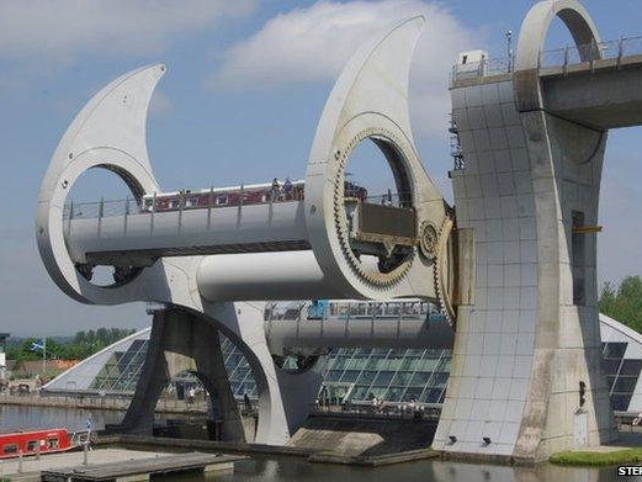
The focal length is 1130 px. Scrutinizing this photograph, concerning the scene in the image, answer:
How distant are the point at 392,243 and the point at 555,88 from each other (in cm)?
945

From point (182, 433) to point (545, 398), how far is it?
22.3 meters

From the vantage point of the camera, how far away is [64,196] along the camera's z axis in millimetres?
51435

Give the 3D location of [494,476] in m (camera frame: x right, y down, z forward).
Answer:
(6.59, 8.92, 42.93)

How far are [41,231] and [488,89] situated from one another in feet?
68.1

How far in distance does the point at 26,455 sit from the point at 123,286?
33.0 feet

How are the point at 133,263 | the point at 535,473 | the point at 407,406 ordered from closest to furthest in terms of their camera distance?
the point at 535,473
the point at 133,263
the point at 407,406

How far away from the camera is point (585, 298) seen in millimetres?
50661

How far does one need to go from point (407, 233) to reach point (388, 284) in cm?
249

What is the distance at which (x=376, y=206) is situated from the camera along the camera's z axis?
46260 millimetres

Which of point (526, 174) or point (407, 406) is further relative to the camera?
point (407, 406)

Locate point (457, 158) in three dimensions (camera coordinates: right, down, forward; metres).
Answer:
(6.06, -3.66, 50.22)

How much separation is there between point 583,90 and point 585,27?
5811 millimetres

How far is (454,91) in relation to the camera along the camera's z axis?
48694 millimetres

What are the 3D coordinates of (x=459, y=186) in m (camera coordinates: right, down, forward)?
(6.10, -2.40, 50.06)

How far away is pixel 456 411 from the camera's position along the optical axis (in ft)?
161

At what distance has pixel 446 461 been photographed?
4726 centimetres

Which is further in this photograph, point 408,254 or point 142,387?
point 142,387

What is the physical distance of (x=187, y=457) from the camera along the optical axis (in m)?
44.6

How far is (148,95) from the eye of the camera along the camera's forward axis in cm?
5521

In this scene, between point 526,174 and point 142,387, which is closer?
point 526,174

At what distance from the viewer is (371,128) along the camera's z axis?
151ft

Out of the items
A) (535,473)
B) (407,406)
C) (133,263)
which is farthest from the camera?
(407,406)
